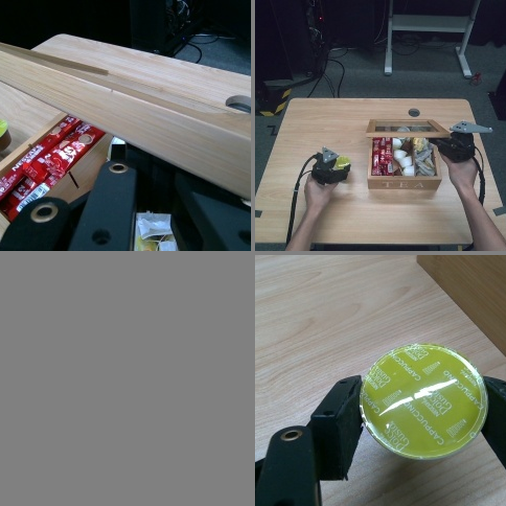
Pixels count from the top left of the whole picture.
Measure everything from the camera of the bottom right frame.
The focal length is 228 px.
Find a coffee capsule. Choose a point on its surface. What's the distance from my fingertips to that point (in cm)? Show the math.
Where the fingertips would meet: at (417, 395), depth ≈ 11.4 cm
Coffee capsule: at (424, 399), depth ≈ 8.2 cm
Forward = object depth - fingertip depth = 8.2 - 11.4 = -3.2 cm
Right of the fingertips ≈ 0.0 cm
Down from the fingertips ≈ -0.1 cm
Total distance = √(forward² + right² + down²) = √((-3.2)² + 0.0² + (-0.1)²) = 3.2 cm
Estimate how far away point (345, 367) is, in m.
0.168
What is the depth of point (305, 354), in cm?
17.4
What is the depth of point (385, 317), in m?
0.194
